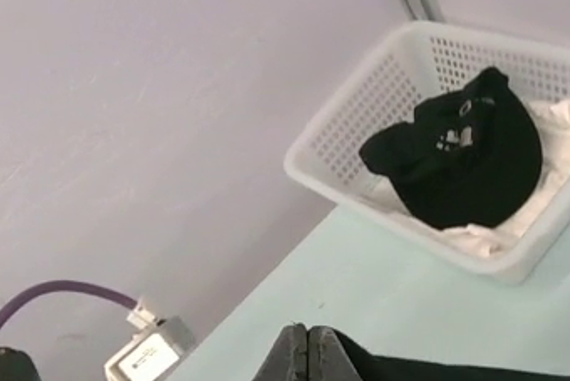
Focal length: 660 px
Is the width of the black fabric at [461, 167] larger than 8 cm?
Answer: yes
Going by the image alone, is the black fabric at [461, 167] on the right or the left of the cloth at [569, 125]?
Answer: left
